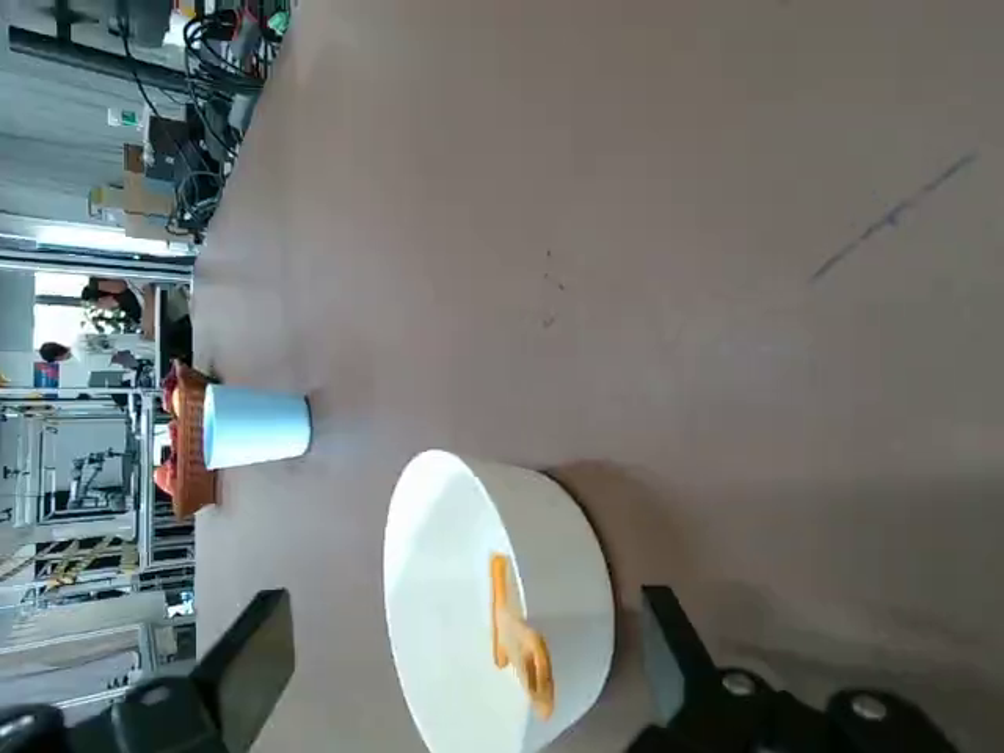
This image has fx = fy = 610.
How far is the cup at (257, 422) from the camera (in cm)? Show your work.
Physical size ≈ 6.4 cm
Opposite edges: (257, 389), (257, 461)
Size in the image = 461 − 389 = 72 px
Distance from the camera = focal length × physical size / size in the image = 610 × 6.4 / 72 = 54.2 cm
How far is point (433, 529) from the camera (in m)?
0.260
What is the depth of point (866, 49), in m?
0.143
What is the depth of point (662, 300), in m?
0.198
